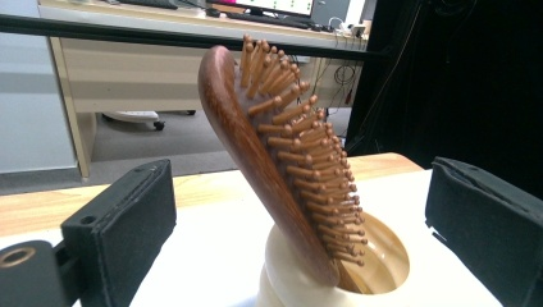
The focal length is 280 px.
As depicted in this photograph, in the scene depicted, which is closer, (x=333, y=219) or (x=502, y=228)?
(x=502, y=228)

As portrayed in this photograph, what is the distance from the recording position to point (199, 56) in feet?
4.081

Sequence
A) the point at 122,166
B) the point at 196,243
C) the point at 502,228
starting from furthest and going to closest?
the point at 122,166 → the point at 196,243 → the point at 502,228

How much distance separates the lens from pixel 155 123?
176.5cm

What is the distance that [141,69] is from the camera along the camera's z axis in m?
1.184

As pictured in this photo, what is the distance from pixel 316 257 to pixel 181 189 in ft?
0.972

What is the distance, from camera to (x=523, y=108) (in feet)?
3.352

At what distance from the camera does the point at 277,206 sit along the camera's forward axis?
0.342ft

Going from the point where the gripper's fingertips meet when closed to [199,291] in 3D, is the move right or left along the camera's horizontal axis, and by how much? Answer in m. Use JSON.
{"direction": "left", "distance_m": 0.073}

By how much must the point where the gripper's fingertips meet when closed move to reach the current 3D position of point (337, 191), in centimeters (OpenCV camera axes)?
(1.9, 0.9, 1.0)

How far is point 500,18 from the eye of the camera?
105.0 centimetres

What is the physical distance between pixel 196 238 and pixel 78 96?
3.833 ft

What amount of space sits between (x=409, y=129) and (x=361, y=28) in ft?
2.041

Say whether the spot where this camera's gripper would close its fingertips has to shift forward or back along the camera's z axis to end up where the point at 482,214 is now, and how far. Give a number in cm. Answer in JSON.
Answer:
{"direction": "back", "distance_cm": 4.0}

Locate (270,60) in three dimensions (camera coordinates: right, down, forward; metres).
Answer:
(0.000, -0.034, 0.103)

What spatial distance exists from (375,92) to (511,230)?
1386 mm

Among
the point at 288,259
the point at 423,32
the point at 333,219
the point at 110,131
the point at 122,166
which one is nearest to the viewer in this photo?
the point at 333,219

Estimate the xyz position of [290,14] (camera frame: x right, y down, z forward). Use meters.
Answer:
(0.105, -0.808, 1.607)

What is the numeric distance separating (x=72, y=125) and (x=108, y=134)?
486 millimetres

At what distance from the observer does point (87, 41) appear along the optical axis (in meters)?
1.054

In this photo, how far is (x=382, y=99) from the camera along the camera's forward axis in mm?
1316

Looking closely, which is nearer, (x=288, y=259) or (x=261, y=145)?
(x=261, y=145)

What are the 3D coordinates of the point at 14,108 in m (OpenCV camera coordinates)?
(-0.975, -0.173, 1.046)

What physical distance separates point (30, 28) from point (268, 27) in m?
0.879

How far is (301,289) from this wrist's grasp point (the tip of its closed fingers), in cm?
8.0

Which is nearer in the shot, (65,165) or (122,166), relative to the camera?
(65,165)

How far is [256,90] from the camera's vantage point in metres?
0.099
